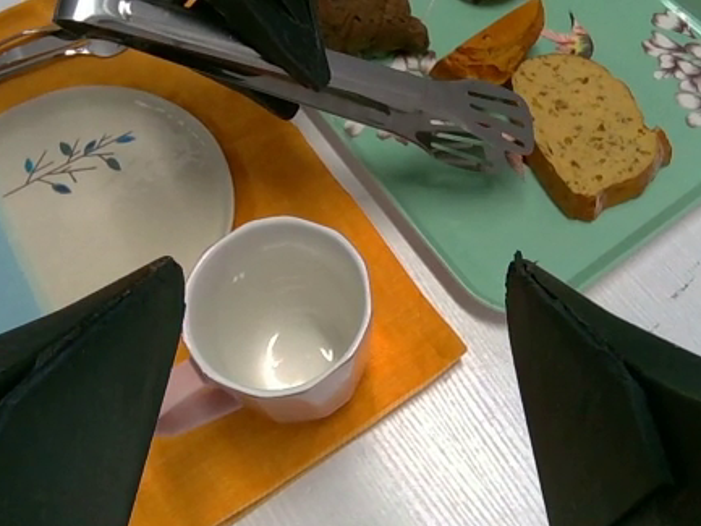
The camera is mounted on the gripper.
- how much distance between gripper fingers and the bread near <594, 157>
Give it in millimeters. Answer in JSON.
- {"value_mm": 308}
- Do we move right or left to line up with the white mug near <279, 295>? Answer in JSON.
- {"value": "left"}
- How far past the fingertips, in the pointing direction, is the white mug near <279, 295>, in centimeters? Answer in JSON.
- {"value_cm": 9.8}
